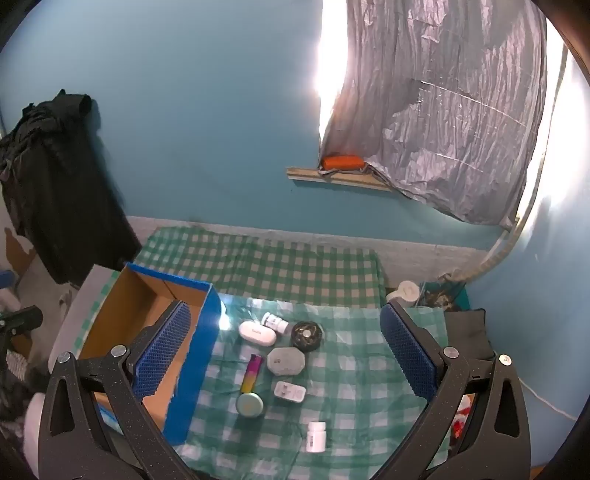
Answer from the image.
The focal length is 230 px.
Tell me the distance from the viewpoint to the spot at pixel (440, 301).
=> 106.5 cm.
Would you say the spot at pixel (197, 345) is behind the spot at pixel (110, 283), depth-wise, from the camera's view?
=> No.
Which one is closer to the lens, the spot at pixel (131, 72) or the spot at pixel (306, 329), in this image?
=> The spot at pixel (306, 329).
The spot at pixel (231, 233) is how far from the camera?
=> 107.4 cm.
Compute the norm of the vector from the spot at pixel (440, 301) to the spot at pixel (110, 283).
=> 152.4 cm.
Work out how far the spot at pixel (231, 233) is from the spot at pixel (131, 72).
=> 88.1 cm.
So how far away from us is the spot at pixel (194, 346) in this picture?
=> 31.2 cm.
